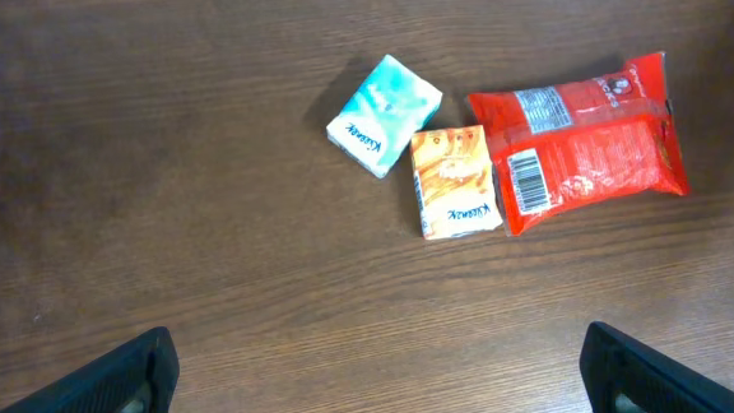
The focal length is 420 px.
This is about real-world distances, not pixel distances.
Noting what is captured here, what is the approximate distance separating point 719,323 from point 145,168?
0.446 meters

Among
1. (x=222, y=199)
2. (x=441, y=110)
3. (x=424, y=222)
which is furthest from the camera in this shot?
(x=441, y=110)

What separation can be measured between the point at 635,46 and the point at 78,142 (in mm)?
461

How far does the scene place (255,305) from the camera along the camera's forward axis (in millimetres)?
292

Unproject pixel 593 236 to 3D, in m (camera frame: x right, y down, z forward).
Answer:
(0.175, 0.023, 0.312)

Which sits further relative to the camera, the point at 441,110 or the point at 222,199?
the point at 441,110

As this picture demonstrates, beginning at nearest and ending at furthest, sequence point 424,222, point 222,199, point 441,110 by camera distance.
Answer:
point 424,222 → point 222,199 → point 441,110

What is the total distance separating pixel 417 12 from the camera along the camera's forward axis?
348 mm

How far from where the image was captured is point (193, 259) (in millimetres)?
297

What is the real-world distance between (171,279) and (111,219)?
0.063 m

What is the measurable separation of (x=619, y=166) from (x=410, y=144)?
0.493ft

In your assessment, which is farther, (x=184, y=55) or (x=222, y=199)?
(x=184, y=55)

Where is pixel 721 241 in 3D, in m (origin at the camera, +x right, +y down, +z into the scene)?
(0.282, 0.028, 0.315)

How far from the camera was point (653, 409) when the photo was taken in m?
0.070

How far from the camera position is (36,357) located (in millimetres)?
280

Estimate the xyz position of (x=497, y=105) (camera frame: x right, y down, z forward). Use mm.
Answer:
(97, -75, 302)

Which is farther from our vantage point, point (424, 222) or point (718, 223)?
point (718, 223)

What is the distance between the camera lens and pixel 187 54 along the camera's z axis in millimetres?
331

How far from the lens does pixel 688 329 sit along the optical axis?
0.300m

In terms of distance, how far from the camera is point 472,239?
30.8cm

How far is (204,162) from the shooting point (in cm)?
31.3

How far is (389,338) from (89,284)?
21.1 cm

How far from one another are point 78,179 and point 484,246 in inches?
11.91
